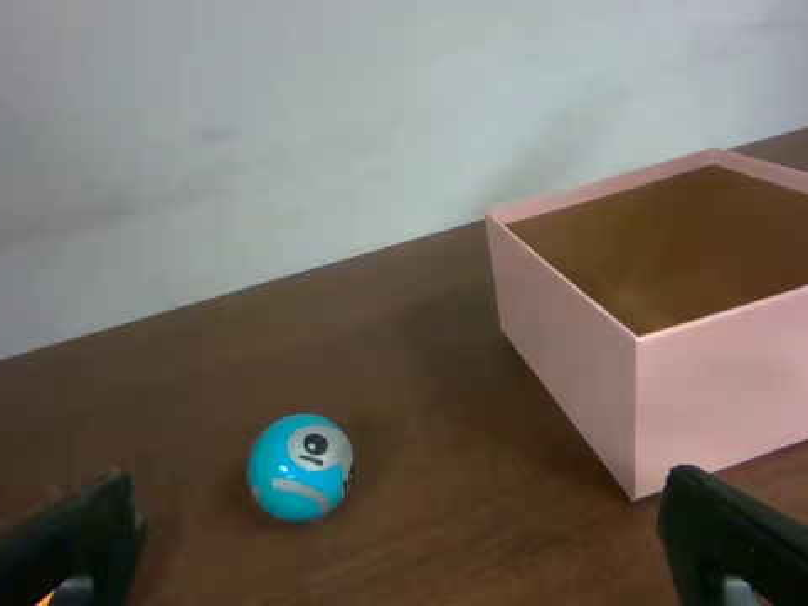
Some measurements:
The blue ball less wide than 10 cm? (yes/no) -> Yes.
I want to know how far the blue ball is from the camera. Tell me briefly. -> Approximately 28.6 cm.
